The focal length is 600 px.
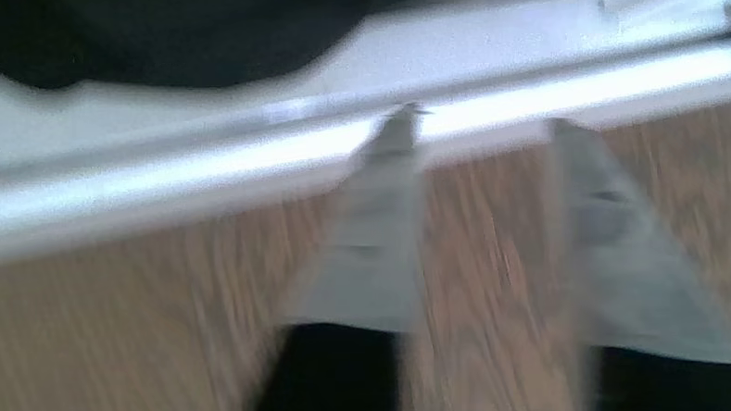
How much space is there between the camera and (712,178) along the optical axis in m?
0.376

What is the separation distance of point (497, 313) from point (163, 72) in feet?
0.837

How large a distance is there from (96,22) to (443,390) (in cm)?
28.1

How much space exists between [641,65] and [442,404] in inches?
8.83

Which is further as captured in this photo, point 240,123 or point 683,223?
point 683,223

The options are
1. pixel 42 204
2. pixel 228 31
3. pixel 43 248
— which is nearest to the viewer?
pixel 228 31

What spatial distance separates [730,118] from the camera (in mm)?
374

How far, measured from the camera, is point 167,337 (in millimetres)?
340

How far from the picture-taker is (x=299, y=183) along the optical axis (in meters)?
0.343

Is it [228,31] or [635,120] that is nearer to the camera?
[228,31]

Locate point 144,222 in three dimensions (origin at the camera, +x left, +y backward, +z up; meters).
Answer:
(0.116, -0.333, -0.008)

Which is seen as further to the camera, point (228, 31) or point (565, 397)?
point (565, 397)

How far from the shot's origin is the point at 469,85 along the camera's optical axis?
27.9cm

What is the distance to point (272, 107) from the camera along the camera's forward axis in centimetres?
26.7

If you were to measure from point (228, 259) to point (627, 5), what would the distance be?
0.245 metres

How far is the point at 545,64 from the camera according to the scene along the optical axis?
0.927 feet

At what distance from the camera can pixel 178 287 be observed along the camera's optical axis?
0.338 meters

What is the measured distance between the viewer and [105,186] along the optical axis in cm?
26.4

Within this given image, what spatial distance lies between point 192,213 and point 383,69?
0.137m

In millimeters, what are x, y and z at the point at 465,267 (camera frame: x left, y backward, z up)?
(-61, -358, -36)

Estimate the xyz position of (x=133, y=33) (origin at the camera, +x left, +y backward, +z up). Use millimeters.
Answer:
(61, -162, 46)

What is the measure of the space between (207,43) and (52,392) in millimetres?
249

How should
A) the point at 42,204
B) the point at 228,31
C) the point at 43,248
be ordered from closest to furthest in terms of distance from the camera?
the point at 228,31 < the point at 42,204 < the point at 43,248
